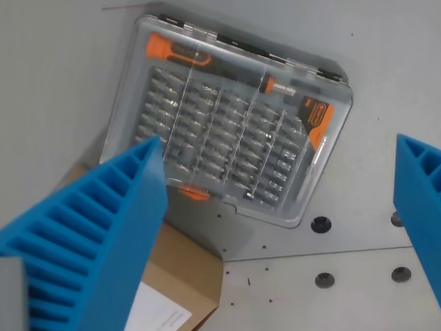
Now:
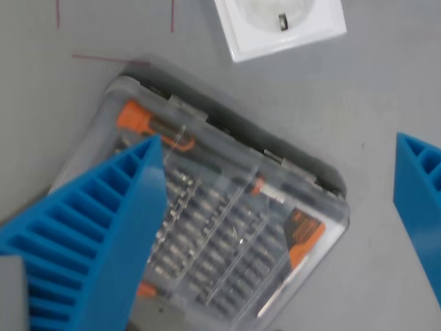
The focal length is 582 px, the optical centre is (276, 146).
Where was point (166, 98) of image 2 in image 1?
[181, 26]
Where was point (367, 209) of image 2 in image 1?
[369, 91]
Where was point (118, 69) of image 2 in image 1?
[139, 12]
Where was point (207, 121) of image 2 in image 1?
[217, 38]
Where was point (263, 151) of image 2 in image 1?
[268, 55]
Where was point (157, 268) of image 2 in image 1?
[205, 173]
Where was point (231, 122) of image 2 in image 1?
[238, 38]
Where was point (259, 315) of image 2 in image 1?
[298, 199]
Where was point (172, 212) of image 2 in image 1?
[207, 122]
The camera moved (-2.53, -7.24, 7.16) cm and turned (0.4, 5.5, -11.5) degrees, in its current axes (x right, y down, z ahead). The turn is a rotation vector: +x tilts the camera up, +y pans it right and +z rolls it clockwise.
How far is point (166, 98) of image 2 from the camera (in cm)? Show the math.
In image 1: (181, 26)
Lens distortion: small
With the camera's turn undone = (181, 26) rotated by (-0.4, -5.5, 11.5) degrees = (149, 6)
Disparity in y = 6 - 98 = -92 px
Pixels from centre = 6 - 146 = -140 px
Depth = (focal length * move down - pixels from centre * move ahead) / disparity = (582 * (-7.24) - (-140) * 7.16) / (-92) = (-4213.68 - (-1002.4)) / (-92) = -3211.28 / (-92) = 34.9 cm
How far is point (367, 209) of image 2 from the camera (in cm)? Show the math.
In image 1: (369, 91)
Lens distortion: small
With the camera's turn undone = (369, 91) rotated by (-0.4, -5.5, 11.5) degrees = (321, 110)
Disparity in y = 110 - 209 = -99 px
Pixels from centre = 110 - 146 = -36 px
Depth = (focal length * move down - pixels from centre * move ahead) / disparity = (582 * (-7.24) - (-36) * 7.16) / (-99) = (-4213.68 - (-257.76)) / (-99) = -3955.92 / (-99) = 40.0 cm
